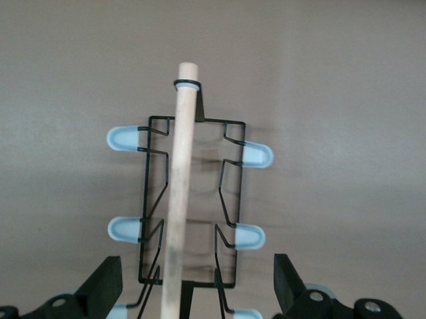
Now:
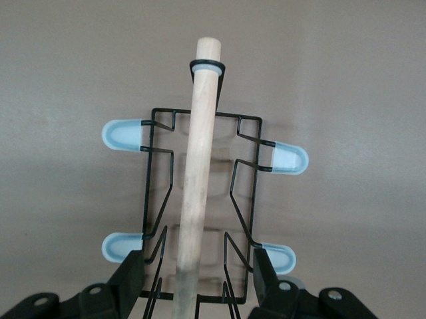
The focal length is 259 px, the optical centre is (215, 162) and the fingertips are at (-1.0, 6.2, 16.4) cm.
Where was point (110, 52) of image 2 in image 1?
[111, 68]
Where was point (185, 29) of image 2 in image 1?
[176, 46]
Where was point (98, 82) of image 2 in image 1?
[102, 94]
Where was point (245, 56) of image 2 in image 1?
[230, 69]
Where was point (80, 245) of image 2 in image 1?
[87, 238]
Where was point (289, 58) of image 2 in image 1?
[269, 69]
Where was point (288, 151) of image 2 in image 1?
[256, 149]
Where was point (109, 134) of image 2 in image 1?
[112, 137]
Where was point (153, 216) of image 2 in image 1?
[151, 212]
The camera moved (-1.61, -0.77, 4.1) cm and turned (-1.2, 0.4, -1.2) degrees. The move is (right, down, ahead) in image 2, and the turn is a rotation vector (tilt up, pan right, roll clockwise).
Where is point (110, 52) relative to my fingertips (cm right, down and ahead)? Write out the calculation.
In image 1: (111, 68)
Lens distortion: small
Corrected for the turn = (111, 68) rotated by (1.2, -0.4, 1.2) degrees = (110, 59)
Shift in y = 59 - 52 = 7 px, too small to triangulate
Depth by eye ≈ 30.8 cm
Right of the camera ≈ -12.6 cm
Down from the camera ≈ -13.3 cm
Offset = (right, down, depth) - fingertips = (-12.6, -13.3, 30.8) - (-1.0, 6.2, 16.4) = (-11.6, -19.5, 14.4) cm
Would the fingertips close on that exact spot? no
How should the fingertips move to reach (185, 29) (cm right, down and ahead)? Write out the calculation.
In image 1: (176, 46)
Lens distortion: small
Corrected for the turn = (176, 46) rotated by (1.2, -0.4, 1.2) degrees = (176, 38)
Shift in x = 176 - 185 = -9 px, too small to triangulate
Depth by eye ≈ 31.0 cm
Right of the camera ≈ -3.6 cm
Down from the camera ≈ -16.1 cm
Offset = (right, down, depth) - fingertips = (-3.6, -16.1, 31.0) - (-1.0, 6.2, 16.4) = (-2.6, -22.3, 14.6) cm
Would the fingertips close on that exact spot? no
